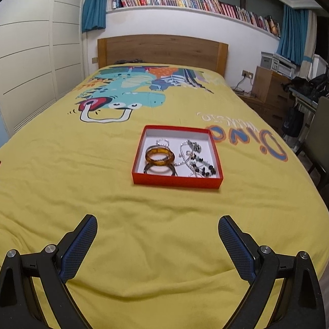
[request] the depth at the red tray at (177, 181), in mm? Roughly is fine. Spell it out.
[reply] three hundred thirty-four millimetres
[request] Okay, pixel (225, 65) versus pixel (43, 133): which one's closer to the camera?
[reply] pixel (43, 133)
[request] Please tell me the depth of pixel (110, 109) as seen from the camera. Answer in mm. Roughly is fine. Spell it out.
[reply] six hundred forty millimetres
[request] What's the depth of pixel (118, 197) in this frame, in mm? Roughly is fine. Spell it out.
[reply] three hundred twenty millimetres
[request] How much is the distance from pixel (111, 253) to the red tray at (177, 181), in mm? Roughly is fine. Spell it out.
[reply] one hundred ninety-eight millimetres
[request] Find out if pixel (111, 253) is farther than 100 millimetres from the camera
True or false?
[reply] true
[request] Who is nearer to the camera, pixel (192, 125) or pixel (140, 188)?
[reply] pixel (140, 188)
